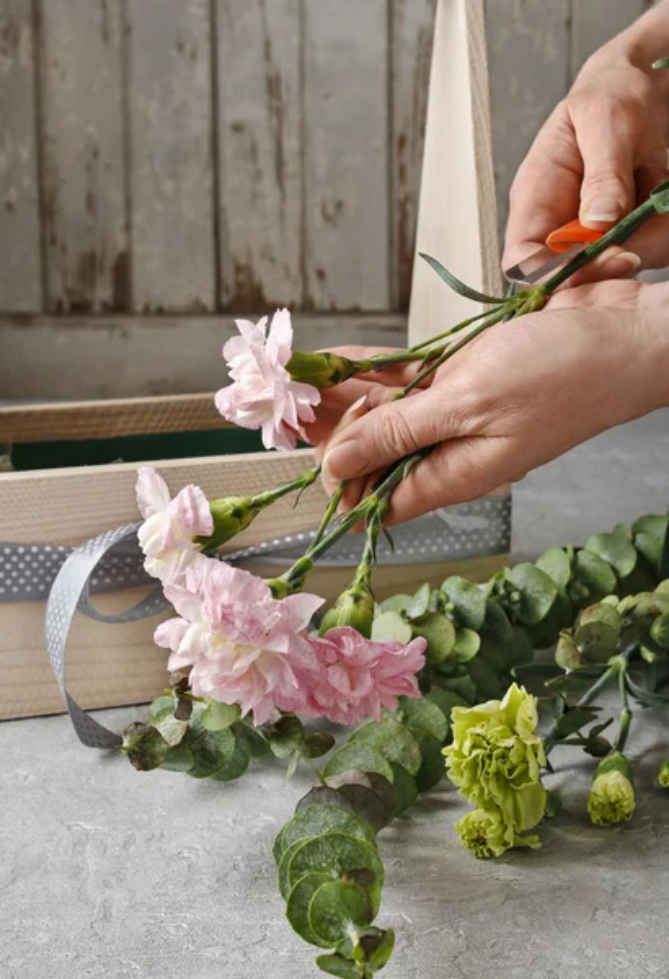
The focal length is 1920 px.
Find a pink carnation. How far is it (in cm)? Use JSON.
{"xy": [240, 640], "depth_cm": 66.7}
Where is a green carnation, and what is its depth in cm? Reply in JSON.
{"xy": [500, 757], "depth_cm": 75.1}
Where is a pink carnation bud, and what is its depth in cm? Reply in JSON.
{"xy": [266, 384], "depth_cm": 71.7}
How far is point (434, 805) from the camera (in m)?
0.819
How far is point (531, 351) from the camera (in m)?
0.774
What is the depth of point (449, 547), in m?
0.996
